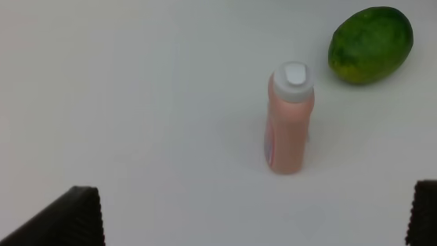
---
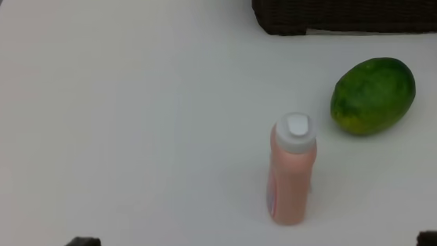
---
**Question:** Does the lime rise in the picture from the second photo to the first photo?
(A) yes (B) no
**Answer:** (A) yes

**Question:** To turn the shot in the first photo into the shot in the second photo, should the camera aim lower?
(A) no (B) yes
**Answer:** (A) no

